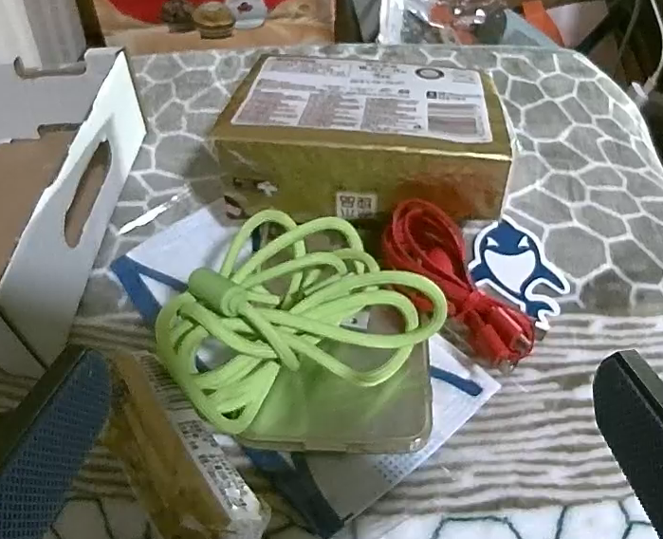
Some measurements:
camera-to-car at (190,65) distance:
No car in view.
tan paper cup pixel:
No tan paper cup in view.
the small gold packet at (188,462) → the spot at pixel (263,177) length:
13.7 centimetres.
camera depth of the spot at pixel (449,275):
24.0 centimetres.
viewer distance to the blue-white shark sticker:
27.6 centimetres.
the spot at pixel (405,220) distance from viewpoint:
25.0 centimetres.
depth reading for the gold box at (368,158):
24.4 centimetres.
